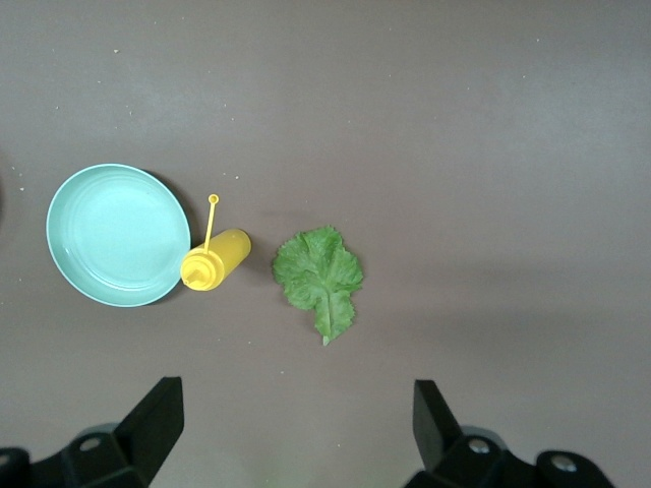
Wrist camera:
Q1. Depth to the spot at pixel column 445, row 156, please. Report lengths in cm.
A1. The camera is 52.7 cm from the spot at pixel column 445, row 156.

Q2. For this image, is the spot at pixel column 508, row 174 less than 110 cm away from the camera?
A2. yes

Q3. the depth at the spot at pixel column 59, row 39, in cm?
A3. I'd say 51.0 cm.

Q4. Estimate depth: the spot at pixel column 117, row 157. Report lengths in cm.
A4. Close to 53.7 cm.

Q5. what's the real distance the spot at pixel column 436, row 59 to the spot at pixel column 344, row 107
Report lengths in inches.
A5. Looks like 5.2 in.

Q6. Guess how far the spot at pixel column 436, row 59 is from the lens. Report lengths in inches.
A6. Its depth is about 19.8 in.

